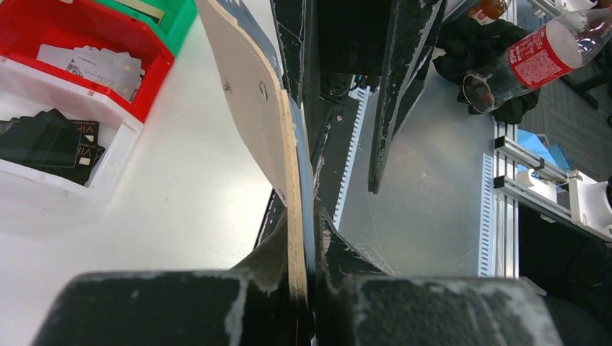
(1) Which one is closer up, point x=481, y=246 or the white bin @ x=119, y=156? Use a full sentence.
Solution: Between the white bin @ x=119, y=156 and point x=481, y=246, the nearer to the camera turns out to be the white bin @ x=119, y=156.
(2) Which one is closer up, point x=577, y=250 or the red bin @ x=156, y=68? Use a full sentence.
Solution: Between the red bin @ x=156, y=68 and point x=577, y=250, the nearer to the camera turns out to be the red bin @ x=156, y=68.
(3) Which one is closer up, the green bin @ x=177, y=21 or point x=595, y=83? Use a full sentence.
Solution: Between point x=595, y=83 and the green bin @ x=177, y=21, the nearer to the camera turns out to be the green bin @ x=177, y=21.
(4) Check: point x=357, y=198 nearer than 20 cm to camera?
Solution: no
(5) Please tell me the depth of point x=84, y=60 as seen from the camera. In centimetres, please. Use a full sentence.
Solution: In camera coordinates, point x=84, y=60 has a depth of 44 cm.
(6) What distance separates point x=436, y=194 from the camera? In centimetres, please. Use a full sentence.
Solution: Looking through the camera, point x=436, y=194 is about 66 cm away.
